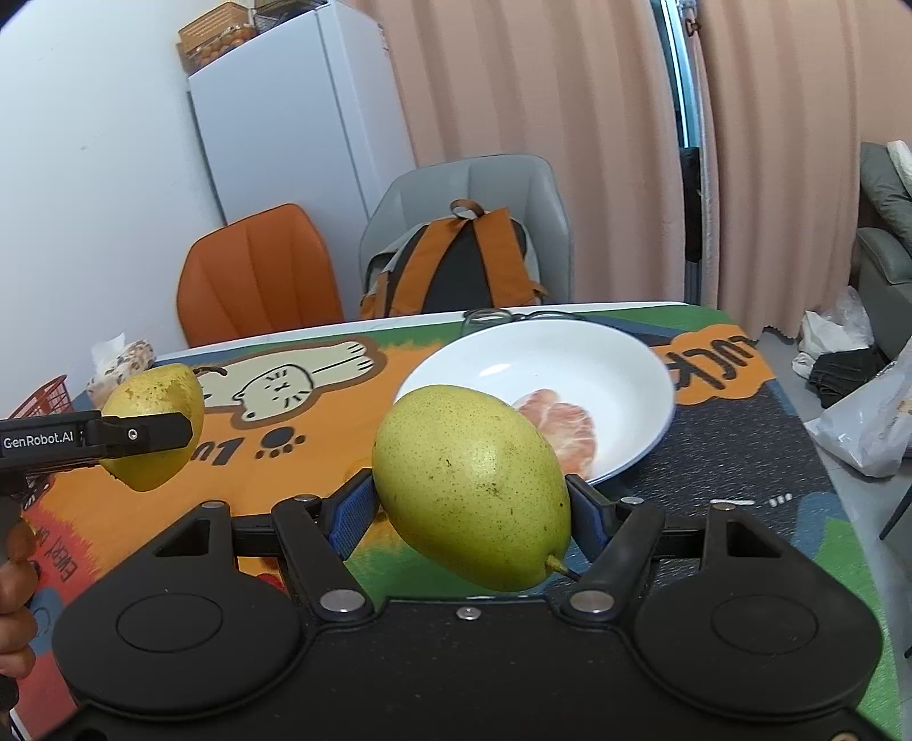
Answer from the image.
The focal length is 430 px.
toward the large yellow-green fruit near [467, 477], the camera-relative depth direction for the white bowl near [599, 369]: closer
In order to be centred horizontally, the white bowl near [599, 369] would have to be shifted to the left.
